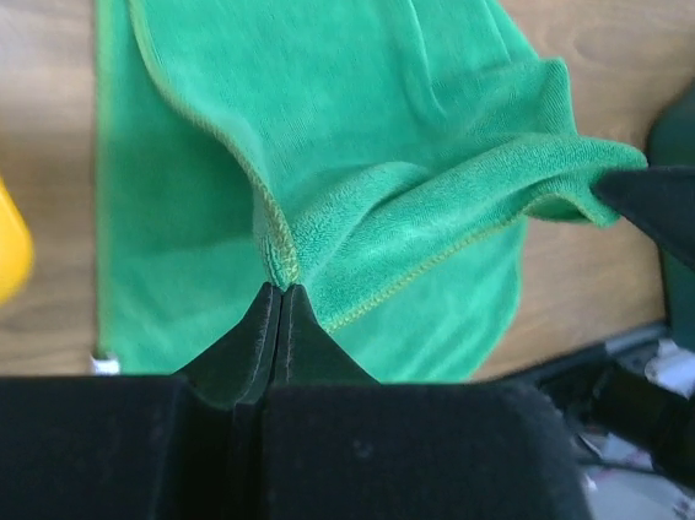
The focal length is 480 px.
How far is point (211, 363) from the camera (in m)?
0.09
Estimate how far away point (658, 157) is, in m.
0.41
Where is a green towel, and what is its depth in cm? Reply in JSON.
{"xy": [330, 119], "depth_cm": 25.4}
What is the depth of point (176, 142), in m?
0.22
